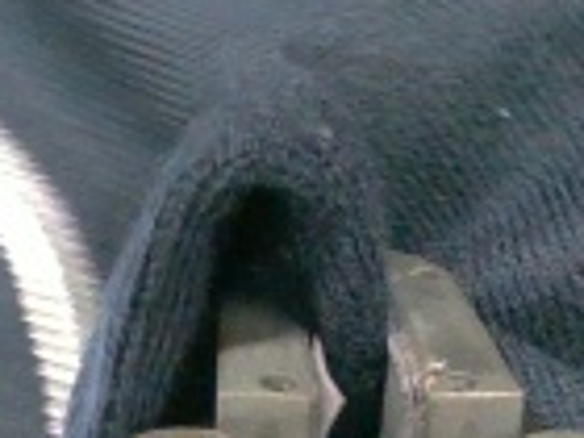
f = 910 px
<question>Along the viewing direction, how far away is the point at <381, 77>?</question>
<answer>11.6 centimetres</answer>
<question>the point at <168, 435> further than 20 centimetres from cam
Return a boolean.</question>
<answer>false</answer>
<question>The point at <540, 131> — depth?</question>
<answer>11.9 centimetres</answer>
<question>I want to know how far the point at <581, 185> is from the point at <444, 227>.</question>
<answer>1.8 centimetres</answer>
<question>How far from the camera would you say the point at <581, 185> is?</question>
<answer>11.6 centimetres</answer>
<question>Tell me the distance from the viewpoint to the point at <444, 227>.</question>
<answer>11.8 centimetres</answer>
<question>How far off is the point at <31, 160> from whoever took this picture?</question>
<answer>13.6 centimetres</answer>
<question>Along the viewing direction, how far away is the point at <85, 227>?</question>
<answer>13.0 centimetres</answer>
